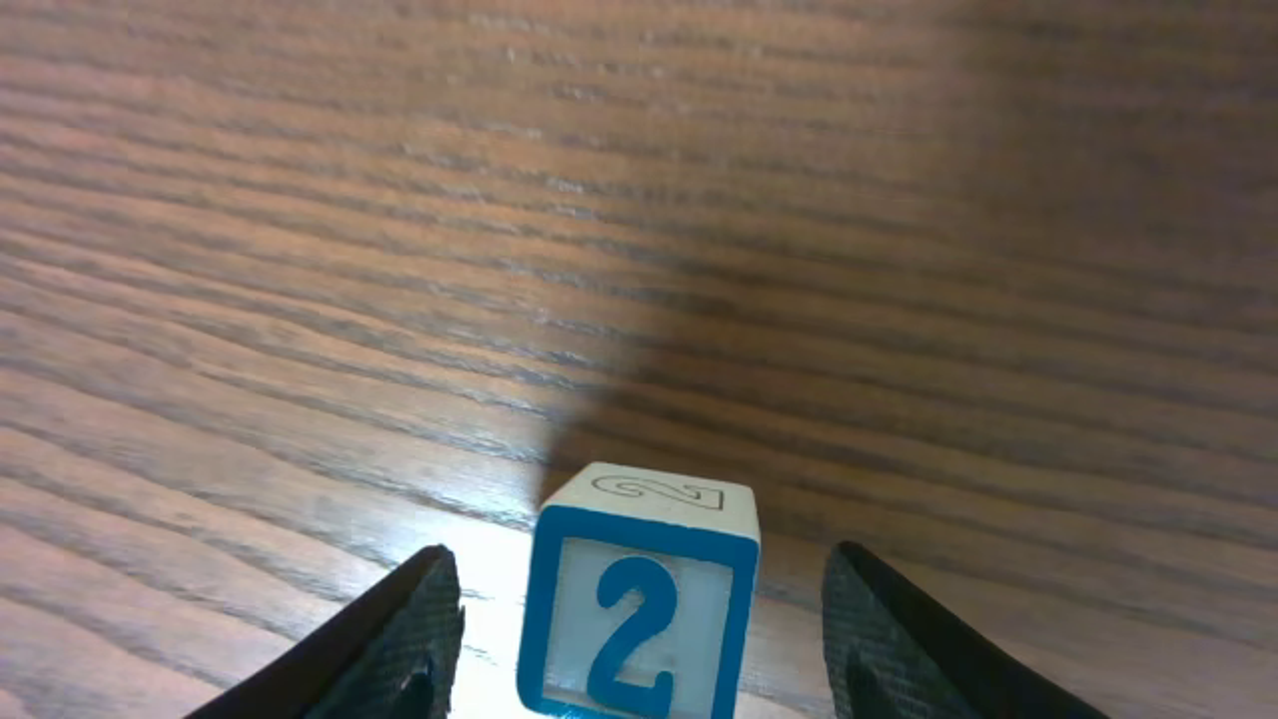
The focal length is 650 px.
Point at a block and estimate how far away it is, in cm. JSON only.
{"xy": [645, 538], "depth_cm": 8.2}
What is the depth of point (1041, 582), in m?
0.105
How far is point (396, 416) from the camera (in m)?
0.121
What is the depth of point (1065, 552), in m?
0.104
